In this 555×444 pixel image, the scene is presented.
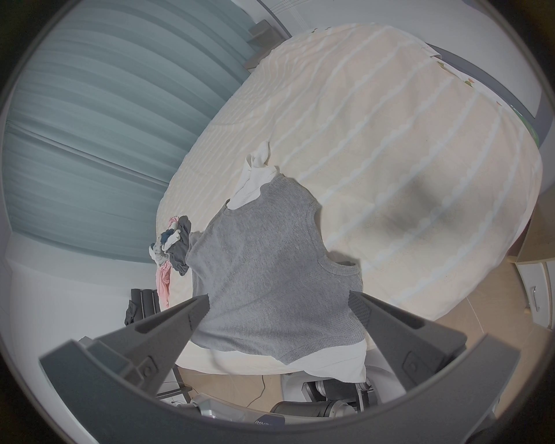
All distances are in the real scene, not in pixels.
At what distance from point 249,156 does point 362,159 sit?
0.337 m

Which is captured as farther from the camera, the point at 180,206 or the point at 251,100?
the point at 180,206

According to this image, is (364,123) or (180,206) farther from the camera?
(180,206)

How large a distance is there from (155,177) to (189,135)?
56.0 centimetres

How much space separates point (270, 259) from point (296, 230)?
9.1 centimetres

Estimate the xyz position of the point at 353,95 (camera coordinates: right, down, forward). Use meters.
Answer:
(0.181, -0.297, 0.260)

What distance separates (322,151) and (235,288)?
1.356ft

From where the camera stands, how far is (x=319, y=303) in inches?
9.61

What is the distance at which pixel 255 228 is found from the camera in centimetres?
37.9

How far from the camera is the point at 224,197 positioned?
1.747 ft

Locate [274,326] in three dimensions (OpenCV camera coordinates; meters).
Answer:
(-0.006, 0.225, 0.280)

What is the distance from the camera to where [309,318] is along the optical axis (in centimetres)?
24.6

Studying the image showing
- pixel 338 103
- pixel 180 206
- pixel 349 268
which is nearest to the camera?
pixel 349 268

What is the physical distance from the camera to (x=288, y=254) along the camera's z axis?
1.015 feet

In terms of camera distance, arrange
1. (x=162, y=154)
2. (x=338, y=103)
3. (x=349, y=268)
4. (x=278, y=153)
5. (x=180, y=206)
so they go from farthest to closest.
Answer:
(x=162, y=154), (x=180, y=206), (x=278, y=153), (x=338, y=103), (x=349, y=268)

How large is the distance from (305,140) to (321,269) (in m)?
0.313

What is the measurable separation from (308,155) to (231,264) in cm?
35.6

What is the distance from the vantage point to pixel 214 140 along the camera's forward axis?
77.1 cm

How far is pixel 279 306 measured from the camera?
28.9 cm

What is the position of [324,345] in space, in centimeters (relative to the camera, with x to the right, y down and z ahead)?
(8.5, 22.1, 21.3)

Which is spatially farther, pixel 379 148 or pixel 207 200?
pixel 207 200

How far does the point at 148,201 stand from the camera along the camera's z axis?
1364 mm

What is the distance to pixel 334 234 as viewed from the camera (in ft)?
0.900
